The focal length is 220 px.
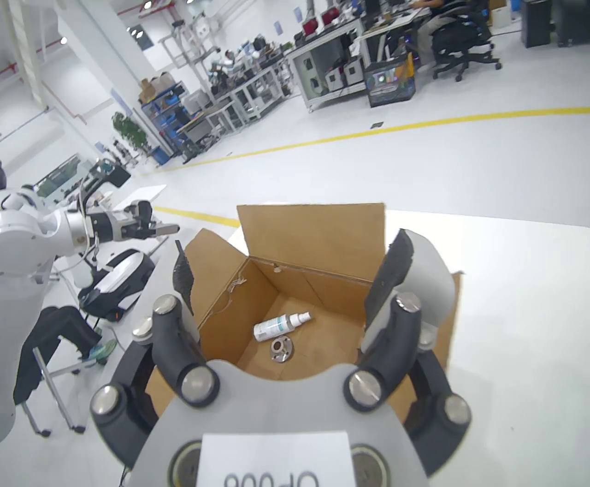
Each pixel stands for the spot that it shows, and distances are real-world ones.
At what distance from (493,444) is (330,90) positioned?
4036mm

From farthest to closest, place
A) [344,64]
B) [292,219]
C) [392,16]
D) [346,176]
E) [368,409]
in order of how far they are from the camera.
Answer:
[344,64], [392,16], [346,176], [292,219], [368,409]

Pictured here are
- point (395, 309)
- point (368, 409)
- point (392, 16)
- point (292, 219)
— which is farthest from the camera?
point (392, 16)

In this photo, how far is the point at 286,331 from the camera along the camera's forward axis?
490 mm

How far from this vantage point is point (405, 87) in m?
2.393

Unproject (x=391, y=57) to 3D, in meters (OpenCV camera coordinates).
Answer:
(1.300, -2.155, 2.443)

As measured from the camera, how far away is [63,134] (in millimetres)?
5197

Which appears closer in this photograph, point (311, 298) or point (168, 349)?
point (168, 349)

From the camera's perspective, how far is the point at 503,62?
2.065m

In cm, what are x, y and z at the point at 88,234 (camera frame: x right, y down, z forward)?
(-32.6, -0.9, 36.5)

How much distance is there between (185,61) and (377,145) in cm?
593.1

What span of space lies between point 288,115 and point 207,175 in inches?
77.45

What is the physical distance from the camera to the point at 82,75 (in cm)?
491.6

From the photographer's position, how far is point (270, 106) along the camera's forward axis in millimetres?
5129

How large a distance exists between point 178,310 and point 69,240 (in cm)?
40.6

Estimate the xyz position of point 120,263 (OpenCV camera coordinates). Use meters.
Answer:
(-1.506, 0.227, 2.047)

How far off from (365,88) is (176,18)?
19.751ft

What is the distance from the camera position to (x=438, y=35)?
6.950ft

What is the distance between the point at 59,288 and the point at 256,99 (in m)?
5.051

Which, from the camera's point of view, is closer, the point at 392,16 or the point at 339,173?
the point at 339,173

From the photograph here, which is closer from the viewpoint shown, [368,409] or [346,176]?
[368,409]

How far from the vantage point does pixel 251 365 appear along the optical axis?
49.0cm

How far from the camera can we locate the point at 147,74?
4.951 metres
